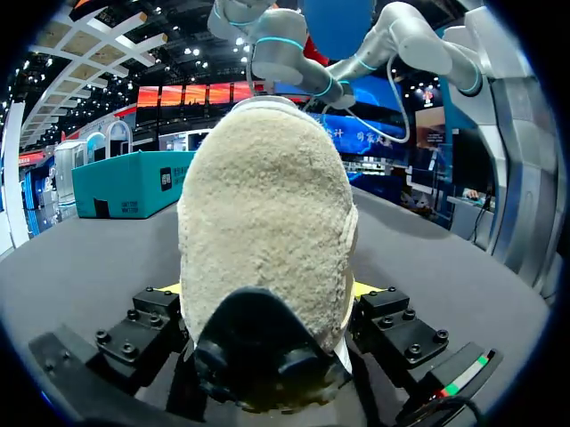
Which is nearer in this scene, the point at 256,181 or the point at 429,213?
the point at 256,181

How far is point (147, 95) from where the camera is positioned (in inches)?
149.04

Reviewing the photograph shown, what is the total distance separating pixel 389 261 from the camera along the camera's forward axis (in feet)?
0.615

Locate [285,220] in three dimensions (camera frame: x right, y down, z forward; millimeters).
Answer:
(2, 2, 52)

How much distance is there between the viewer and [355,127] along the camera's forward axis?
2.231 metres

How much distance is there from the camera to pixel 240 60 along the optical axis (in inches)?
158.40

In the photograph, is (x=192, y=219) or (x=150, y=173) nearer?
(x=192, y=219)

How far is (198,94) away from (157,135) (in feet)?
5.489

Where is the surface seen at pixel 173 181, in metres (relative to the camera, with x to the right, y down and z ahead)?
(-0.282, -0.083, 0.441)

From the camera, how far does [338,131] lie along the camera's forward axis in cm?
221.5

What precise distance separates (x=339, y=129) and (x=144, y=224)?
8.060ft

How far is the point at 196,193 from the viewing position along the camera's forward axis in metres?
0.055

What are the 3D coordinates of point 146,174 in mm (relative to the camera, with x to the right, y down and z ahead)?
(-275, -79, 315)

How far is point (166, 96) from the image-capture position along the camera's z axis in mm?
4015

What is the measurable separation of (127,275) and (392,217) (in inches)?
17.57

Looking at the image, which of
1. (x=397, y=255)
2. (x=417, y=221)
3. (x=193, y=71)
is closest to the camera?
(x=397, y=255)

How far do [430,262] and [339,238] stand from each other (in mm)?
209

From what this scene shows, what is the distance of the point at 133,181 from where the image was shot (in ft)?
0.971

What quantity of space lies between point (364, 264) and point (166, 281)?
0.206m

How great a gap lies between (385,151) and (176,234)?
297.9cm

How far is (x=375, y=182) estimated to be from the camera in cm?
242.7

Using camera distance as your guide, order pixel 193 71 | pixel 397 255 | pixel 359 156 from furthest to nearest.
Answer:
pixel 193 71
pixel 359 156
pixel 397 255
